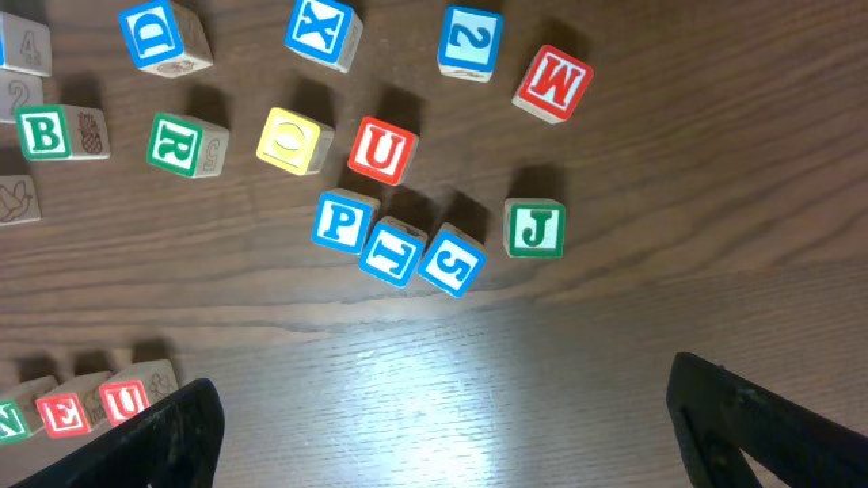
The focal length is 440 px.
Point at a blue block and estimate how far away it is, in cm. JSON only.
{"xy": [149, 26], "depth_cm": 23.6}
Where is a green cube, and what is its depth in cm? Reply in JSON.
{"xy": [535, 216], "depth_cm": 24.2}
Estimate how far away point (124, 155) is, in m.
0.282
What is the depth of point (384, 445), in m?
0.310
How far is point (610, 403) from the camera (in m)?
0.293
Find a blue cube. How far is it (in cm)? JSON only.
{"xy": [471, 26], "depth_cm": 22.5}
